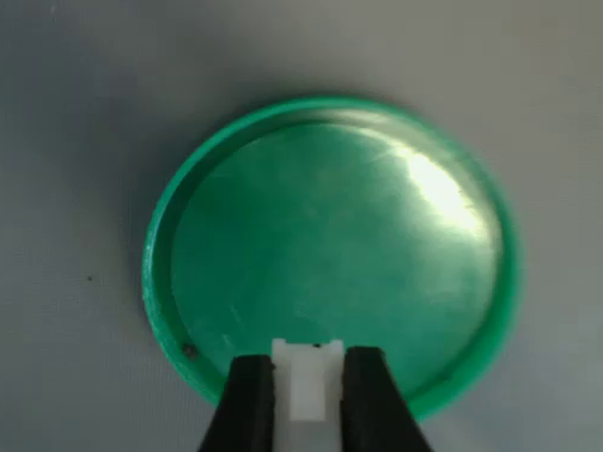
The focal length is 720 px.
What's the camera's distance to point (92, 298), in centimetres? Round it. 18
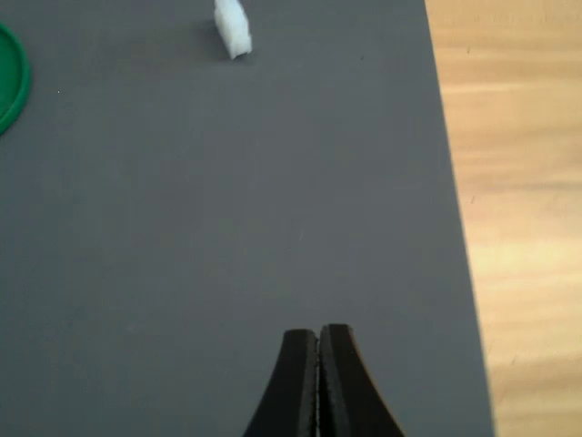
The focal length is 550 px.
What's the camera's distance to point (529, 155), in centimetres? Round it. 30
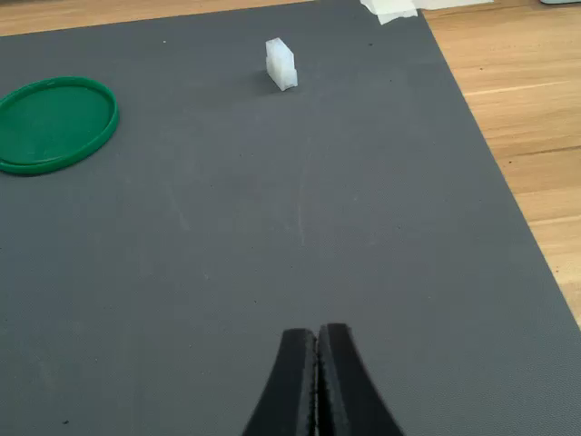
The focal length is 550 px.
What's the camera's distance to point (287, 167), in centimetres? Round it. 33
